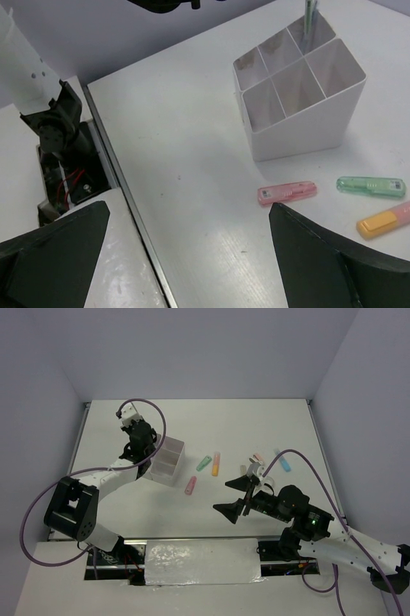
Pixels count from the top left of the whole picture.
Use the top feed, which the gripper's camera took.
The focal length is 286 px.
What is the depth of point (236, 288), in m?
0.358
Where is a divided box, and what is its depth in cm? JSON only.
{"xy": [300, 127], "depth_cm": 40.0}
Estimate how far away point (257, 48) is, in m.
0.499
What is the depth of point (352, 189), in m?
0.401
